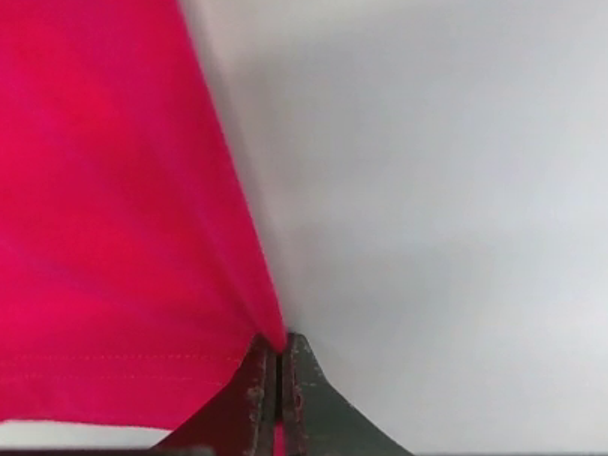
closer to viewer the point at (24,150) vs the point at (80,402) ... The point at (24,150).
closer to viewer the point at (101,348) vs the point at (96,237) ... The point at (96,237).
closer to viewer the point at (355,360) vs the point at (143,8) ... The point at (143,8).
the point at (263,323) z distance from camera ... 143 mm.
